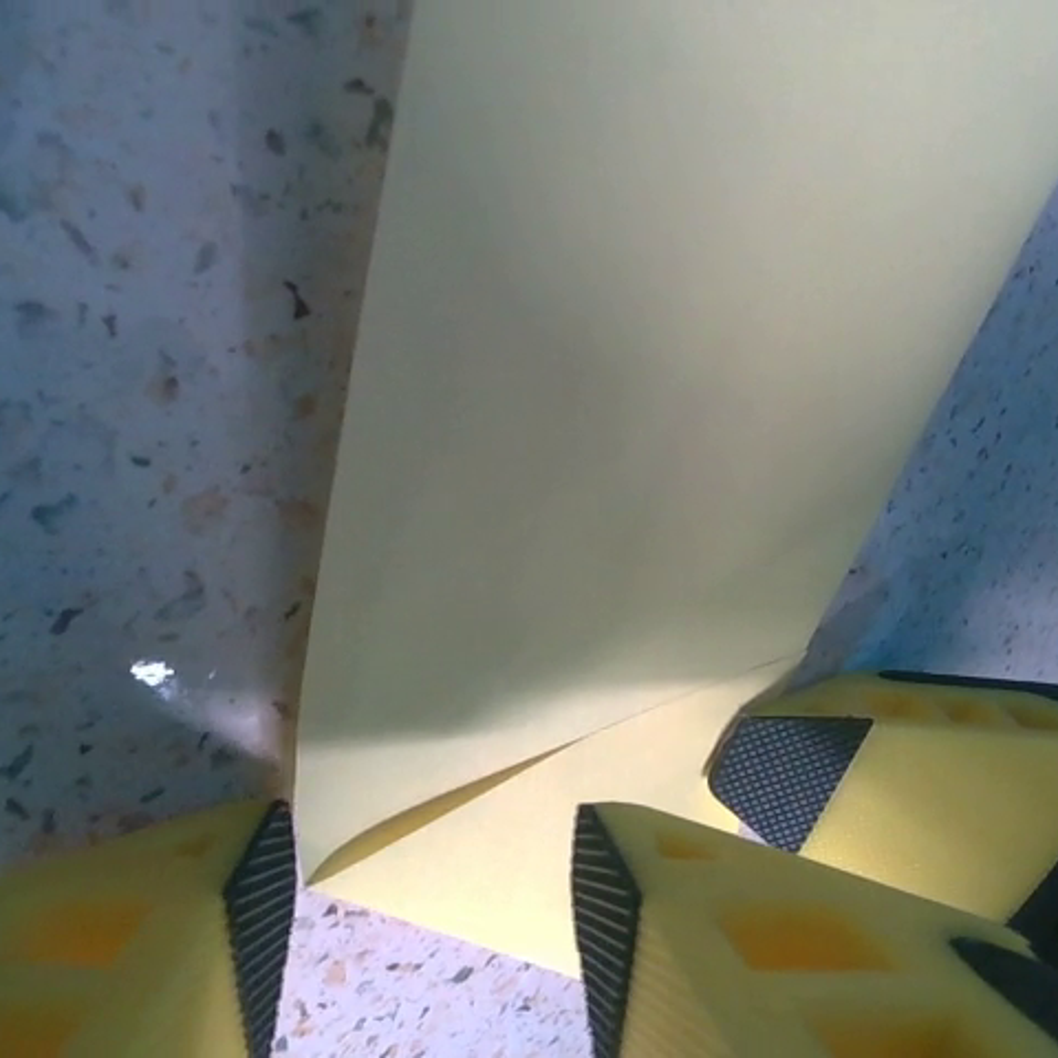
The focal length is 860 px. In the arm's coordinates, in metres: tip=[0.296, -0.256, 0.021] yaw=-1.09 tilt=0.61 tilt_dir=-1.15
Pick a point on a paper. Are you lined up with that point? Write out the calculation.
Paper: pixel (664, 375)
Going straight down, the gripper lands at: (379, 782)
Error right in the image ≈ 0.039 m
Error up in the image ≈ 0.043 m
Image right, in the arm's axes = (cos(yaw), sin(yaw)) = (cos(-1.09), sin(-1.09)) = (0.462, -0.887)
Image up, in the arm's axes = (-sin(yaw), cos(yaw)) = (0.887, 0.462)
Move = error right · image right + error up · image up = 0.039 · (0.462, -0.887) + 0.043 · (0.887, 0.462) = (0.056, -0.015) m
New position = tip + move = (0.296, -0.256) + (0.056, -0.015) = (0.352, -0.271) m
Distance to move = √(0.056² + (-0.015)²) = 0.058 m
Lined up (within 0.02 m)? 0.058 ≥ 0.02, so no
